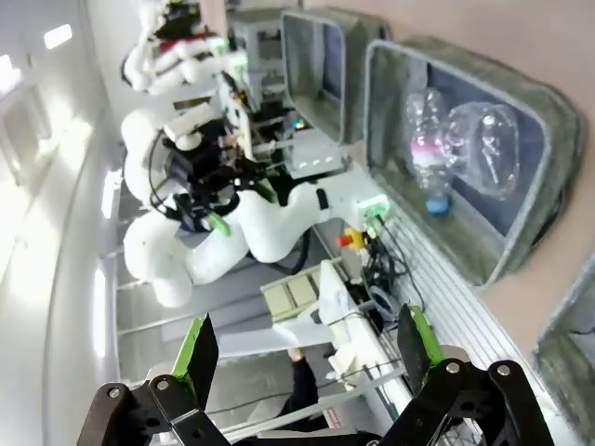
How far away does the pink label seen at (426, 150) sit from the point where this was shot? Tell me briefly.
I'd say 0.41 metres.
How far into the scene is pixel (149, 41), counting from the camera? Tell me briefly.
About 1.81 metres.
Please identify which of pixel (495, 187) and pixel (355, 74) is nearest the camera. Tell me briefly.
Pixel (495, 187) sits closer.
